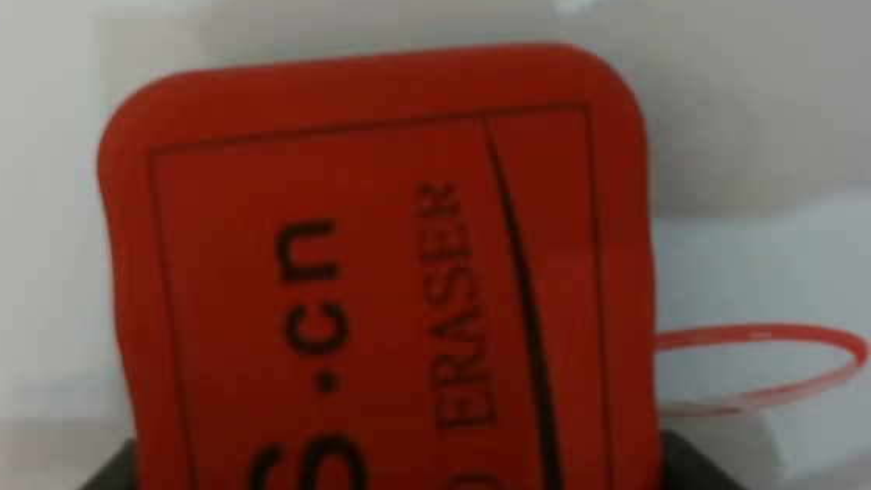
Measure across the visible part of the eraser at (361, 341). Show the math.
Actual size ≈ 5.4 cm
Edges: (120, 354), (655, 327)
Apparent size = √((655 - 120)² + (354 - 327)²) = 536 px
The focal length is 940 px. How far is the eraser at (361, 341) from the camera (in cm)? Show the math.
Distance from the camera = focal length × actual size / apparent size = 940 × 5.4 / 536 = 9.5 cm
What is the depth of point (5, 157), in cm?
11.4
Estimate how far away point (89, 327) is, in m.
0.119
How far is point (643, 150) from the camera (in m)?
0.095
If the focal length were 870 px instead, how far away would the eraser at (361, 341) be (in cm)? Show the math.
Distance from the camera = focal length × actual size / apparent size = 870 × 5.4 / 536 = 8.8 cm
